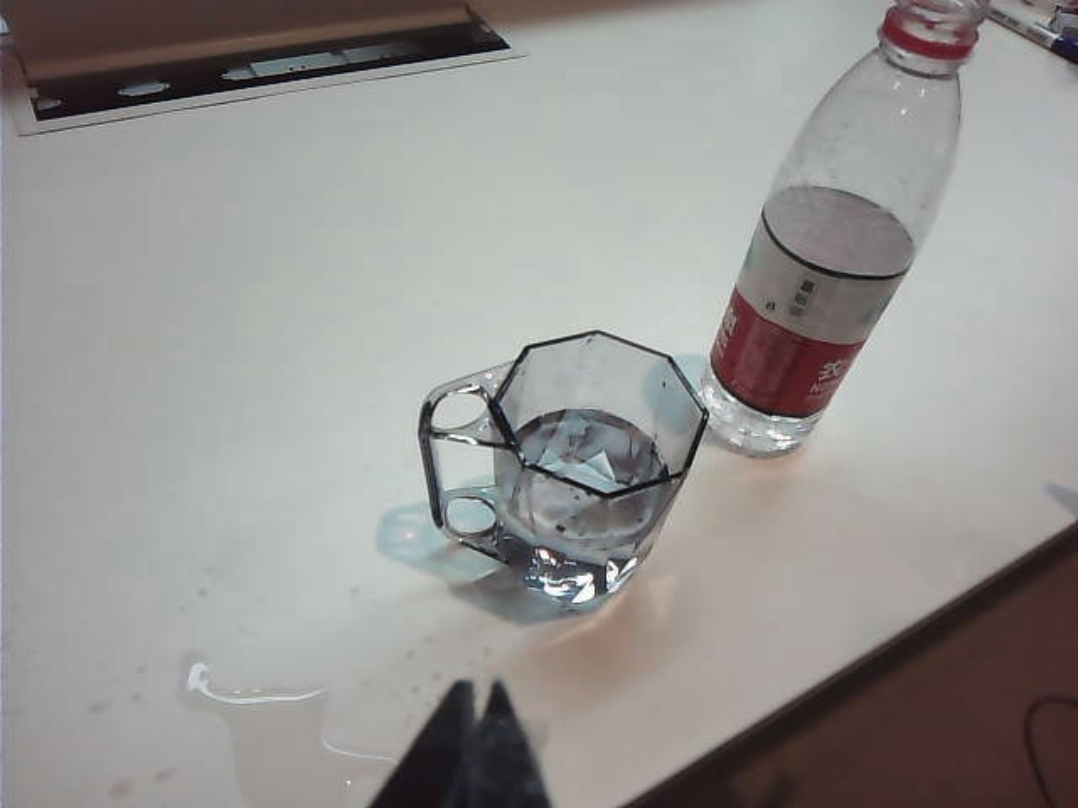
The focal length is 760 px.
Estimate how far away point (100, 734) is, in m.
0.291
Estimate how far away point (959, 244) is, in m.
0.568
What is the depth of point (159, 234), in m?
0.478
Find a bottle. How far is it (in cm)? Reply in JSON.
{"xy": [851, 202], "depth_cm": 30.9}
